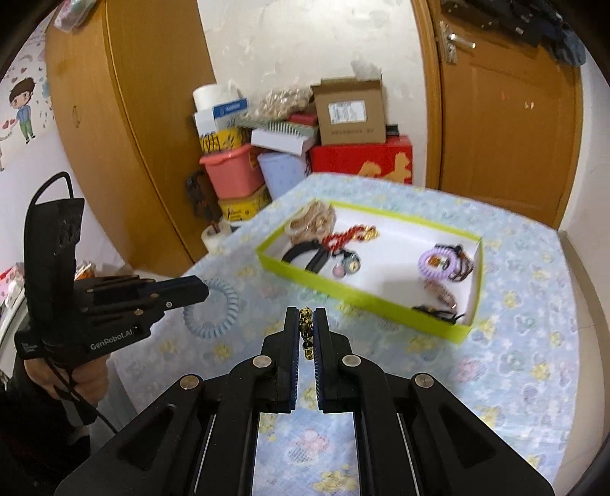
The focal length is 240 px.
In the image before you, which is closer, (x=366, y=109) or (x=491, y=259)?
(x=491, y=259)

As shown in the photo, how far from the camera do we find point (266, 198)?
1008 mm

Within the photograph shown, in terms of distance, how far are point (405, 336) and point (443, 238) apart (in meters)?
0.16

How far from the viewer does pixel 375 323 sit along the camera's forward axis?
236 mm

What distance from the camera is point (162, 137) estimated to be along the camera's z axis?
682 mm

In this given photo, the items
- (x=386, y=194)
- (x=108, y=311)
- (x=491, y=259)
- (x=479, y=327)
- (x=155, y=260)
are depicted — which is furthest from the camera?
(x=155, y=260)

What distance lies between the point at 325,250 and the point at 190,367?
8.87 inches

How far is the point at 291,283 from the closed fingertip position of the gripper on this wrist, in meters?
0.17

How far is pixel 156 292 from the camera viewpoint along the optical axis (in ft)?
0.52

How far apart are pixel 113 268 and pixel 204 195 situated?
0.94m

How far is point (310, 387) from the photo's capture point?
19.6cm

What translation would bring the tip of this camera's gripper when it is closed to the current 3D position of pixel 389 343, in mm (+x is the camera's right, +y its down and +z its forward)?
(85, 52, 85)

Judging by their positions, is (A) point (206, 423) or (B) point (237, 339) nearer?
(A) point (206, 423)

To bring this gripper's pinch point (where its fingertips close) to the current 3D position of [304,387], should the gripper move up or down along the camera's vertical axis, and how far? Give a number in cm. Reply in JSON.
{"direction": "down", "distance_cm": 8.7}

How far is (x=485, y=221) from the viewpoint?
316 mm

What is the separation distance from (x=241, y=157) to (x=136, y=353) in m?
0.78

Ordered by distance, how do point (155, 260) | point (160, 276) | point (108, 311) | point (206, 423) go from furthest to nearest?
point (160, 276), point (155, 260), point (108, 311), point (206, 423)

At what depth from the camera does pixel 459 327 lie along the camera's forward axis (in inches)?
6.89

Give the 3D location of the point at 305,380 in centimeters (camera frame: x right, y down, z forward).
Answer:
(0.2, 11.9, 20.2)

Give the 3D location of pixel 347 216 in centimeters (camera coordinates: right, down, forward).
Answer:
(7.1, -6.4, 37.4)

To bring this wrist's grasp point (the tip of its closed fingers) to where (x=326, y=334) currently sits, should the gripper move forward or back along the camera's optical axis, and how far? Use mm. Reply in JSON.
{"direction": "back", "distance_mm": 38}

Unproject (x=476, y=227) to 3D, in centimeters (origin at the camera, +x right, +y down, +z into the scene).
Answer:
(28.8, -4.7, 31.1)

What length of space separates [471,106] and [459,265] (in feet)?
2.75

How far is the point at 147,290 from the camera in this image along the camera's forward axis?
16.5 cm

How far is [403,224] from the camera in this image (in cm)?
32.1

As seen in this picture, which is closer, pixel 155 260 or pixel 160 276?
pixel 155 260

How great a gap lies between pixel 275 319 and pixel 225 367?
0.08 m
